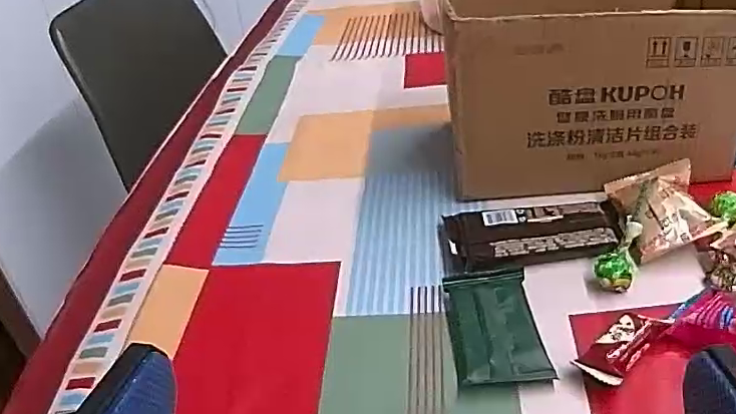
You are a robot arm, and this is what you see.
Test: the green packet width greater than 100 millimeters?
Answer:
No.
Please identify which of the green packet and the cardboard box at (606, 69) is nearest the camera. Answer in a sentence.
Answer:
Weighing the green packet against the cardboard box at (606, 69) for camera distance, the nearer is the green packet.
